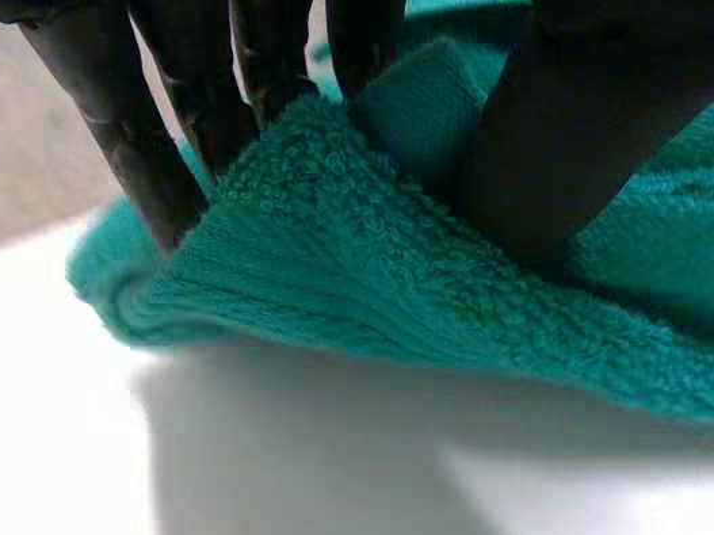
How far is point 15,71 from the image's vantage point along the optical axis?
1.654 ft

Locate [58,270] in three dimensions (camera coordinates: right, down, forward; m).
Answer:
(-0.220, 0.002, 0.387)

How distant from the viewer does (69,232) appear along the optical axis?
0.500 metres

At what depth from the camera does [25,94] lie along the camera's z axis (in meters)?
0.512

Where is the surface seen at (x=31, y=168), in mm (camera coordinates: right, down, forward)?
(-329, -100, 532)

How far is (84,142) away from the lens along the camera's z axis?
54.4 cm

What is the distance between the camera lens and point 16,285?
0.377 meters

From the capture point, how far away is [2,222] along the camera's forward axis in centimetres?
53.5

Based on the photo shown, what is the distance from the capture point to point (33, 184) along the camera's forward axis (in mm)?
536

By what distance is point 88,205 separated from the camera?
0.561 m

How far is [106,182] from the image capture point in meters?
0.562

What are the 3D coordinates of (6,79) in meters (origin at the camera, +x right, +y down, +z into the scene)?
(-0.334, -0.180, 0.503)
